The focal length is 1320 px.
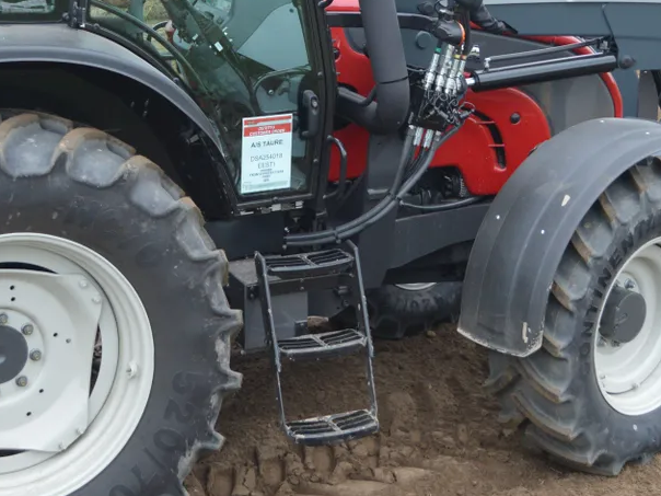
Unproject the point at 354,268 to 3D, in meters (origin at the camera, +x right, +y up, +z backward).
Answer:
(0.08, -0.07, -4.29)

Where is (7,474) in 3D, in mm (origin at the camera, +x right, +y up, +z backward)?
(-902, -629, -3762)

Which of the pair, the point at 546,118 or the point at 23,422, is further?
the point at 546,118

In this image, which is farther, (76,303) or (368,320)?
(368,320)

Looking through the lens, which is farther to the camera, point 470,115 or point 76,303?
point 470,115

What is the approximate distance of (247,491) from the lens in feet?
14.3

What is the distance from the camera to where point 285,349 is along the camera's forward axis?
416 centimetres

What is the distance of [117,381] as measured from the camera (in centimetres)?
383

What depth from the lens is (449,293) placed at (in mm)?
5345

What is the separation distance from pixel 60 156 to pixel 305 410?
5.83ft

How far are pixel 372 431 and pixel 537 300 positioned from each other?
664 millimetres

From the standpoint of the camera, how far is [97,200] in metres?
3.50

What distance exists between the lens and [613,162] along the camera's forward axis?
4.29m

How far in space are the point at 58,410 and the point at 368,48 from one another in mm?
1476

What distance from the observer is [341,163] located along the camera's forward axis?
14.4 ft

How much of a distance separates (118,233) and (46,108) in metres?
0.53

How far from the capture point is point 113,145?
3581 mm

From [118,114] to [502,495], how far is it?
175 centimetres

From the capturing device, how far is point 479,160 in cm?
484

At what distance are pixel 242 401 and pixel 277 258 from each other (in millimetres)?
868

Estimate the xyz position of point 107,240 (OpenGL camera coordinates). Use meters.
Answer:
(-0.60, 0.02, -3.55)
